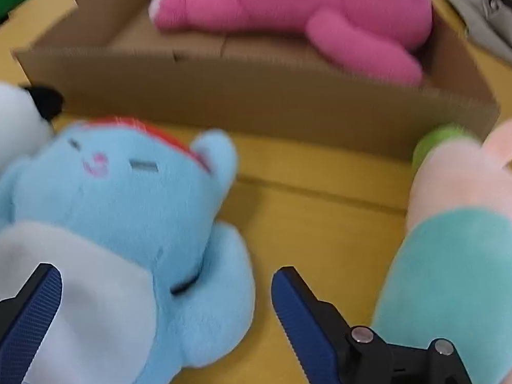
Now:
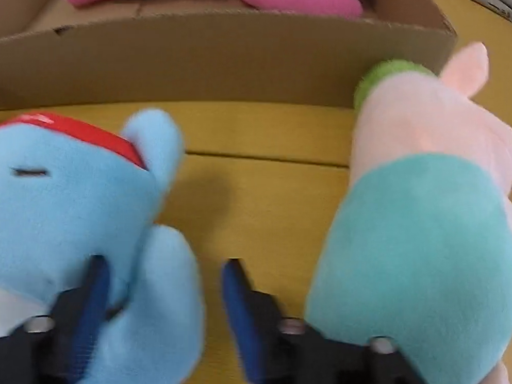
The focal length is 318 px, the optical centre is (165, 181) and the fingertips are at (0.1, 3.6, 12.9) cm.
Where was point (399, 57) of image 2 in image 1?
[454, 123]
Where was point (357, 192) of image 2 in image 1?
[418, 232]
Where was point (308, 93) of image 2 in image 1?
[371, 144]
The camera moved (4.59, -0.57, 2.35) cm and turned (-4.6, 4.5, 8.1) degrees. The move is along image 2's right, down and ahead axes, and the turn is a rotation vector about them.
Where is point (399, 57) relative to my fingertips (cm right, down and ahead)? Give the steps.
In image 1: (454, 123)
Lens distortion: too large to triangulate
Depth ≈ 14.5 cm
Right of the camera ≈ 14.4 cm
Down from the camera ≈ -7.6 cm
From the fingertips = (right, down, depth) - fingertips = (14.4, -7.6, 14.5) - (0.1, 3.6, 12.9) = (14.3, -11.2, 1.6) cm
Between the fingers? no
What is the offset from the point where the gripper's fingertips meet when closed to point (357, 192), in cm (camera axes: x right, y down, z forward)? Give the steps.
In image 1: (418, 232)
Lens distortion: too large to triangulate
Depth ≈ 11.3 cm
Right of the camera ≈ 7.8 cm
Down from the camera ≈ 0.4 cm
From the fingertips = (right, down, depth) - fingertips = (7.8, 0.4, 11.3) - (0.1, 3.6, 12.9) = (7.7, -3.2, -1.6) cm
Between the fingers? no
